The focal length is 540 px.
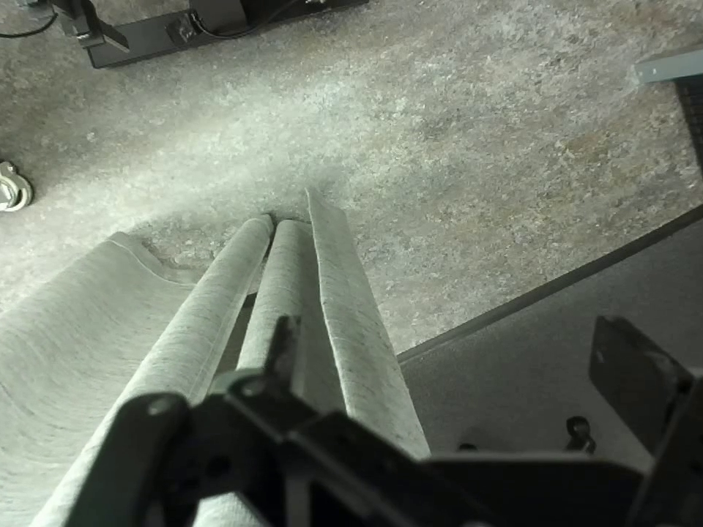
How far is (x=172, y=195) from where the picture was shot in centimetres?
131.0

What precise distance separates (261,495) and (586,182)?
145.7 cm

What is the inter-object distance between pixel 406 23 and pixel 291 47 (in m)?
0.277

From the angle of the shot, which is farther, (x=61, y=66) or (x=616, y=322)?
(x=61, y=66)

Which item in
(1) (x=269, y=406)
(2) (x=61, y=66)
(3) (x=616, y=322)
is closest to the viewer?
(1) (x=269, y=406)

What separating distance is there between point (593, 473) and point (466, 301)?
1.381 meters

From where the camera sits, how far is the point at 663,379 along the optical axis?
12.7cm

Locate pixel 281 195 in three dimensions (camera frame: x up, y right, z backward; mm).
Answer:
(169, -175, -1339)

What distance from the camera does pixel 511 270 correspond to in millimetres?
1437

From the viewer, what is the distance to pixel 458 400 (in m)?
1.455

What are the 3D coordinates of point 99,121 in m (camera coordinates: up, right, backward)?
(0.334, -0.591, -1.249)

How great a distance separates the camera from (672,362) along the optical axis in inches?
5.08

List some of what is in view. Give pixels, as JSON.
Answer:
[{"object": "curtain", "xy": [361, 323]}]

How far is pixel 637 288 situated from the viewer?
1424 mm

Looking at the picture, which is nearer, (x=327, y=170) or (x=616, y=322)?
(x=616, y=322)

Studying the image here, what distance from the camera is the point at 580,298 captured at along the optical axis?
4.661 feet

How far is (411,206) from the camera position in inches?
54.22

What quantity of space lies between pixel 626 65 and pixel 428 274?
709 millimetres
